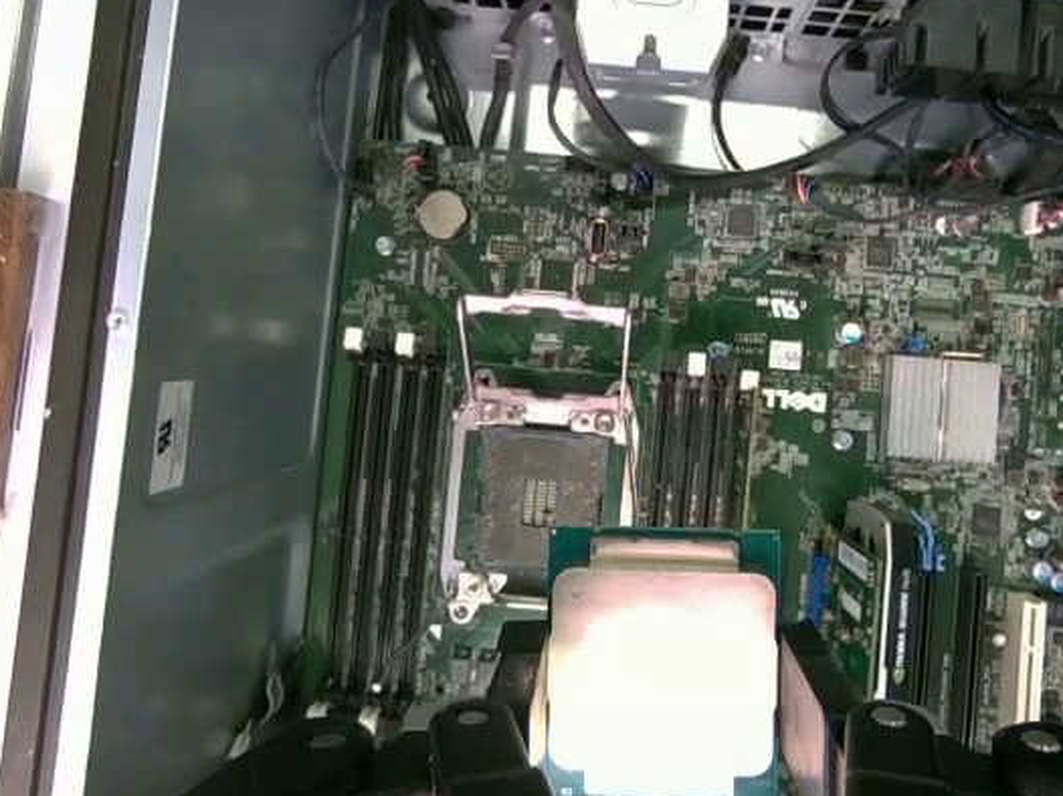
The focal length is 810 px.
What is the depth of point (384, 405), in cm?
32.6
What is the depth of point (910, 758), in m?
0.098
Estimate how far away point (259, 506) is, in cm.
28.0
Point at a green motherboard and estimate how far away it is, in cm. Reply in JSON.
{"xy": [837, 386], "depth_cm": 32.8}
